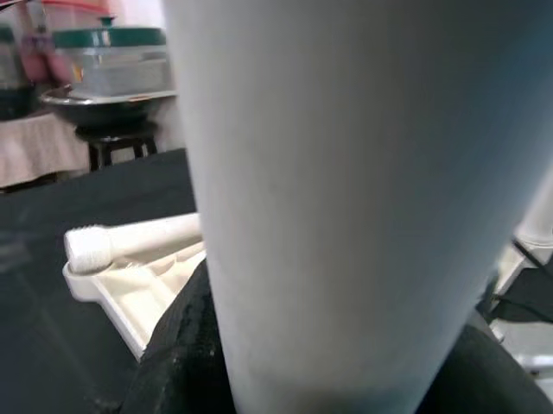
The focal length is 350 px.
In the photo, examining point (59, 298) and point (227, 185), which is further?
point (59, 298)

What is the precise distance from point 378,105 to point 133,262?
41.6 cm

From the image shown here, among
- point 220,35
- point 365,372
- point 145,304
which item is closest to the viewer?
point 220,35

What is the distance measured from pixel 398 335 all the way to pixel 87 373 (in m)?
0.352

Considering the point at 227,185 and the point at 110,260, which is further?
the point at 110,260

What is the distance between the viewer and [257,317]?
0.061 meters

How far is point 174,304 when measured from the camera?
7.2cm

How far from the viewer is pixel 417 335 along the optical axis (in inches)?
2.41

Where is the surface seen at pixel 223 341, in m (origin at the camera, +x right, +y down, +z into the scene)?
(-0.010, 0.023, 0.063)

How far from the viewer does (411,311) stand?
5.7 cm

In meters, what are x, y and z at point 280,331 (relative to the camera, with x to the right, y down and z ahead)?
(0.000, 0.021, 0.060)

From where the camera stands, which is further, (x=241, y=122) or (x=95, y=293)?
(x=95, y=293)

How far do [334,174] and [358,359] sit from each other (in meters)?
0.035

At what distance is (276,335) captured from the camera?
0.061 m

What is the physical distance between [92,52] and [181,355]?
1110mm

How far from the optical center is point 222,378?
0.206 feet

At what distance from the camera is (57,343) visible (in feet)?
1.158

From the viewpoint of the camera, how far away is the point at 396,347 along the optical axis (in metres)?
0.061

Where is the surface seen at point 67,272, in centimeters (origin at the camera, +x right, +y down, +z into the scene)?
(-24.1, 7.2, 40.2)

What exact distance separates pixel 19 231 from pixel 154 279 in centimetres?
30.3

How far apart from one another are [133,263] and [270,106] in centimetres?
40.8

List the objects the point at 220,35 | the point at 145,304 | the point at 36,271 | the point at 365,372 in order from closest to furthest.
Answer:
the point at 220,35, the point at 365,372, the point at 145,304, the point at 36,271

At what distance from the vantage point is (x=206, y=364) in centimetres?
6.2
